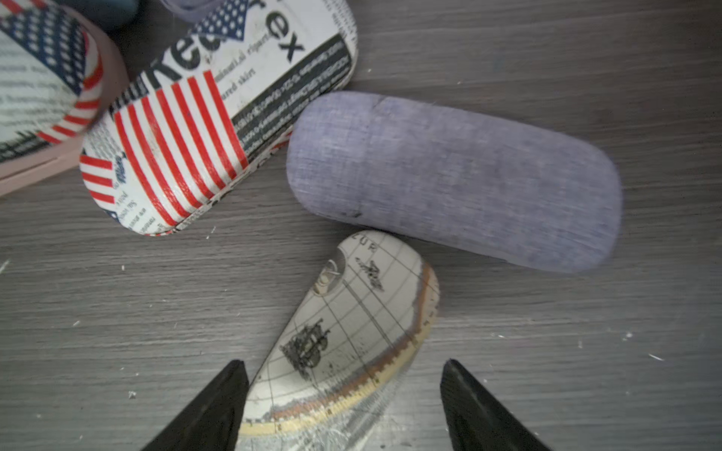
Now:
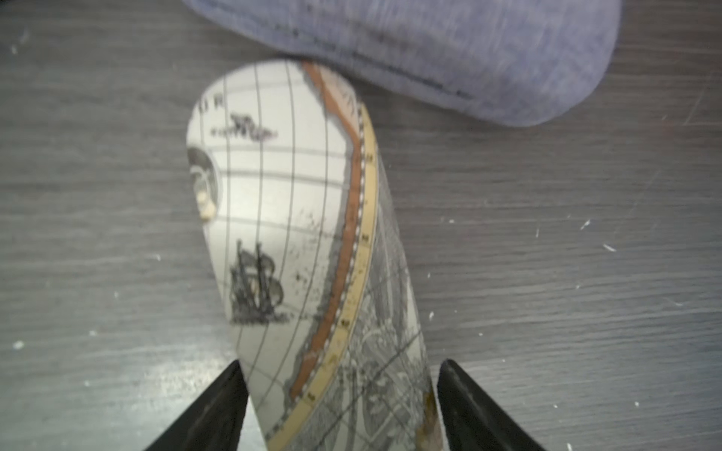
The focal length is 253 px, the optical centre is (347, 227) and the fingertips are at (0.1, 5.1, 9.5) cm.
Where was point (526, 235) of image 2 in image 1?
[570, 347]
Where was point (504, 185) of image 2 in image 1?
[545, 305]
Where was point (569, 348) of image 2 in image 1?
out of view
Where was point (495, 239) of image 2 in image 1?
[541, 350]
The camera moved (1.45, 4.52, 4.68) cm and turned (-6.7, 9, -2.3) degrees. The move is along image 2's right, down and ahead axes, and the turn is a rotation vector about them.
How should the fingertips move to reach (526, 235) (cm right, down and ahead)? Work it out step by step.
Match in image 1: (570, 347)
Lens distortion: small, but non-square pixels can throw off triangulation
Depth ≈ 11.7 cm
Right of the camera = (x - centre x) · depth / focal length = (526 - 347) · 11.7 / 253 = 8.3 cm
Down from the camera = (y - centre y) · depth / focal length = (235 - 227) · 11.7 / 253 = 0.4 cm
From the fingertips = (right, down, depth) - fingertips = (8.3, 0.4, 11.7) - (0.1, 5.1, 9.5) = (8.2, -4.7, 2.2) cm
Is that point where the fingertips would close? no
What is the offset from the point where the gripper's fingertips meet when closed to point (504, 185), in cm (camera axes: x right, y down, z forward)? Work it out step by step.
Match in image 1: (545, 305)
Lens distortion: small, but non-square pixels can throw off triangulation
Depth ≈ 11.5 cm
Right of the camera = (x - centre x) · depth / focal length = (504 - 347) · 11.5 / 253 = 7.1 cm
Down from the camera = (y - centre y) · depth / focal length = (185 - 227) · 11.5 / 253 = -1.9 cm
From the fingertips = (right, down, depth) - fingertips = (7.1, -1.9, 11.5) - (0.1, 5.1, 9.5) = (7.0, -7.0, 2.0) cm
Is that point where the fingertips would close? no
